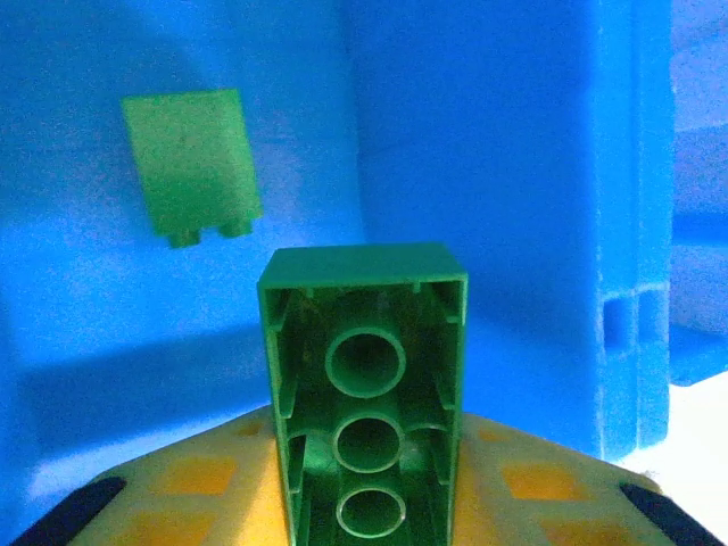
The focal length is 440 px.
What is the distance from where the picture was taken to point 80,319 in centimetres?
14.6

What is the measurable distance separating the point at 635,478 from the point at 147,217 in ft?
0.496

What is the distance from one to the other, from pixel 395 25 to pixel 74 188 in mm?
118

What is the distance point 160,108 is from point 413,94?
0.077m

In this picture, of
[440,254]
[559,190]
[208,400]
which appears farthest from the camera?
[208,400]

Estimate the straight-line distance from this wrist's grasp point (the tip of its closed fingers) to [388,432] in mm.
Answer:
13

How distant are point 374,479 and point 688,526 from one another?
0.047 meters

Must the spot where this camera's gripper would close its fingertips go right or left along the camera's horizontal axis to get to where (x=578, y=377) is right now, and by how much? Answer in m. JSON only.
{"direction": "right", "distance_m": 0.046}

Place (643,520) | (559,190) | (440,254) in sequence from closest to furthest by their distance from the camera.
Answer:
(643,520)
(440,254)
(559,190)

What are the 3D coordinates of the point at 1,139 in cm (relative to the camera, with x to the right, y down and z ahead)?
(-10.9, -4.0, 13.2)

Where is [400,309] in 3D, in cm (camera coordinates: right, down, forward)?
(0.7, 0.7, 8.0)

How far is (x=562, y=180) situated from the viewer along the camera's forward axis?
94 millimetres

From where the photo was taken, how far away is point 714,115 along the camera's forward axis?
0.196 metres

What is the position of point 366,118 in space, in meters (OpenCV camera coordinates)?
(0.001, -0.060, 0.172)

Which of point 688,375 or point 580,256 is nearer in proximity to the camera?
point 580,256

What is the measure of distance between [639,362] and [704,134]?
166 mm

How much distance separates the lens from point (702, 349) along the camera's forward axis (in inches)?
7.86

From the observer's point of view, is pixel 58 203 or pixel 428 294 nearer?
pixel 428 294

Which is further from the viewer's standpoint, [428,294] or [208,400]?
[208,400]

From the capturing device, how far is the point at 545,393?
0.352 ft

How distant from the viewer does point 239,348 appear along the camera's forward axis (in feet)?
0.553

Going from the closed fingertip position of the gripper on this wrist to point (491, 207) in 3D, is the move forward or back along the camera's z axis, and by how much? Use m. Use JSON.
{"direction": "forward", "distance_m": 0.024}

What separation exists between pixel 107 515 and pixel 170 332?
0.363 ft

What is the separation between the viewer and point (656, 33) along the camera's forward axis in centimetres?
8.4

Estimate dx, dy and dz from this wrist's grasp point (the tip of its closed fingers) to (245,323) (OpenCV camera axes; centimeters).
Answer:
(-4.6, -1.5, 7.5)

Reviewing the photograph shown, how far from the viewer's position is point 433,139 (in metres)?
0.138

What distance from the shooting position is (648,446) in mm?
98
